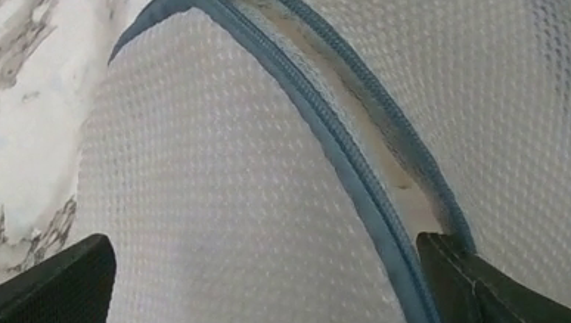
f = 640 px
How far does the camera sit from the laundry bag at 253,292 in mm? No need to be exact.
154

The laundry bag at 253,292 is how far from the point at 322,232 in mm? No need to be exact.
27

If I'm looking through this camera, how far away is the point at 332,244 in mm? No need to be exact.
138

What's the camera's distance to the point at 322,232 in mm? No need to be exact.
140

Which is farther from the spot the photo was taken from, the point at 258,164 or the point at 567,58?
point at 567,58

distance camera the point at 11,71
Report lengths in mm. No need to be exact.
412

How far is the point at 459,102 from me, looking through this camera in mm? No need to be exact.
166

